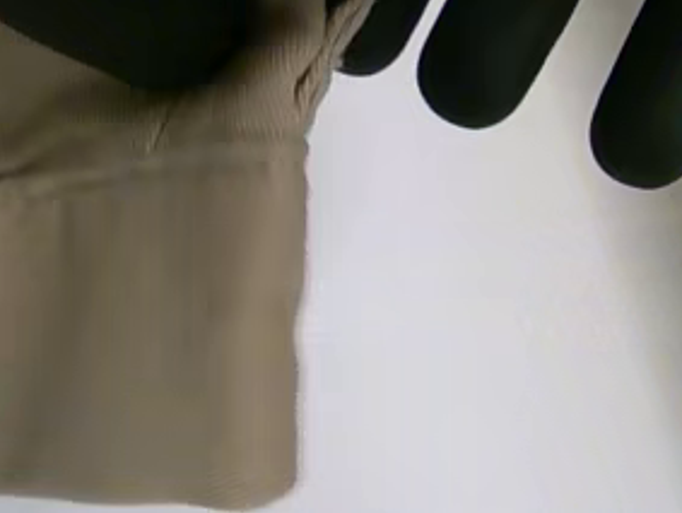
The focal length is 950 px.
Seen from the camera, the point at (x=553, y=261) lies at a depth of 60.0 centimeters.
Of the point at (x=545, y=446) and the point at (x=314, y=379), the one with the larger depth is the point at (x=545, y=446).
Of the point at (x=353, y=458) and the point at (x=478, y=497), the more distant from the viewpoint is the point at (x=478, y=497).
Comparing the point at (x=581, y=417) and the point at (x=427, y=478), the smaller distance from the camera belongs to the point at (x=427, y=478).
The real-world distance between the point at (x=478, y=497) and the point at (x=581, y=417) is approximately 13.9 centimeters.
